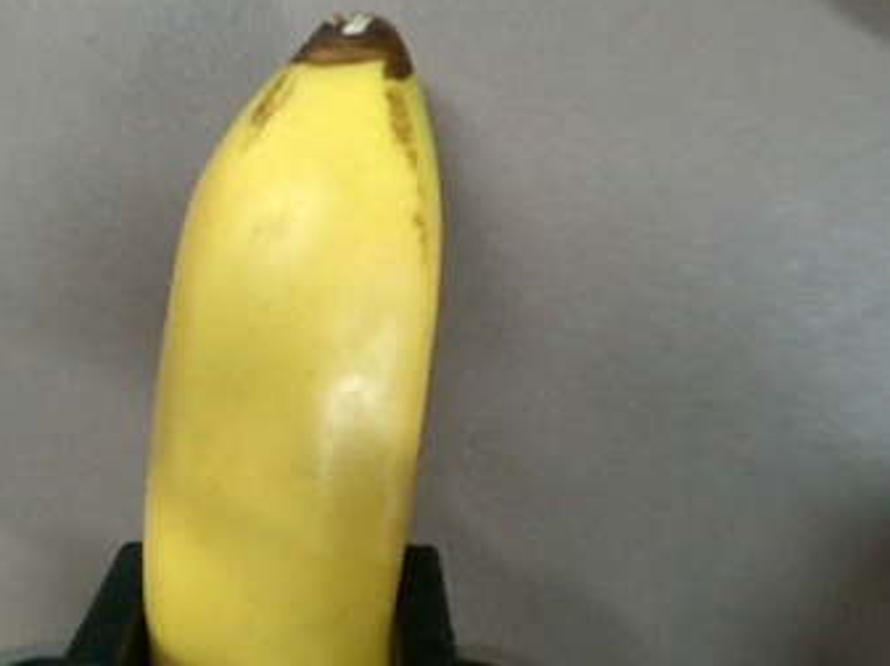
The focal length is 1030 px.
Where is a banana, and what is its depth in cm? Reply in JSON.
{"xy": [299, 323], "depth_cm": 13.5}
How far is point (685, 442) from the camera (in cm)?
17.9
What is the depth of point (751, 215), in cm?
17.2
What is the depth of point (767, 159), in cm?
17.1
